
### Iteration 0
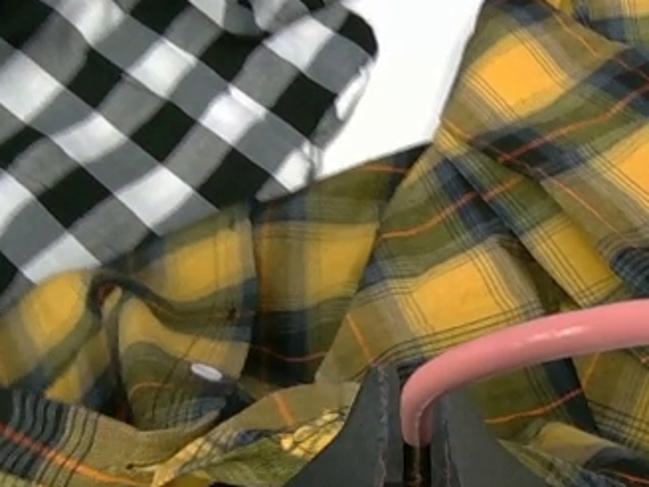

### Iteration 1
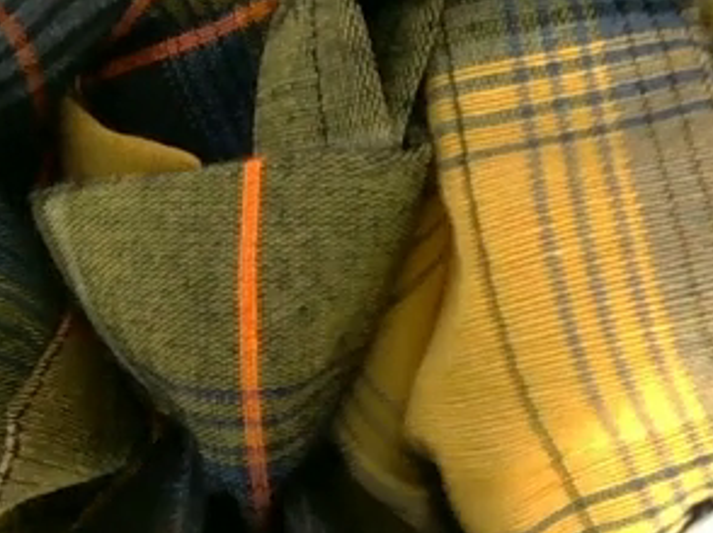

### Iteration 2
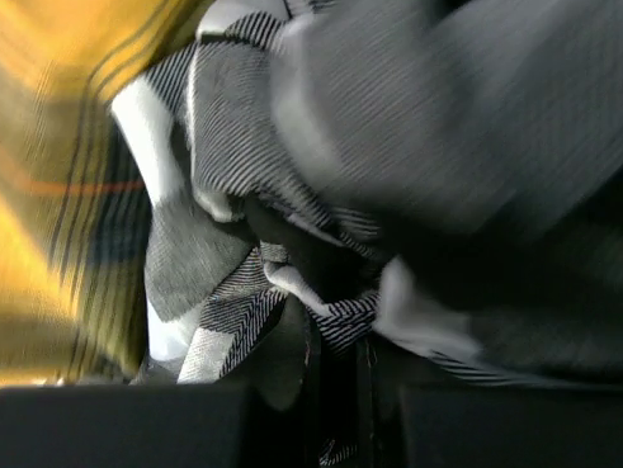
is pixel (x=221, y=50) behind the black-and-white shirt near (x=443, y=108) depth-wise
yes

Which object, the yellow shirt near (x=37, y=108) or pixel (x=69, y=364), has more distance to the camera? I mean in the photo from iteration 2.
pixel (x=69, y=364)

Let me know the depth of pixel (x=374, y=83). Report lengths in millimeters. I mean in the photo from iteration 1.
97 mm

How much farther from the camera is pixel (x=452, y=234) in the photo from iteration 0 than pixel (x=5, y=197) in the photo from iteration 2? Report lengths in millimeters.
280 mm

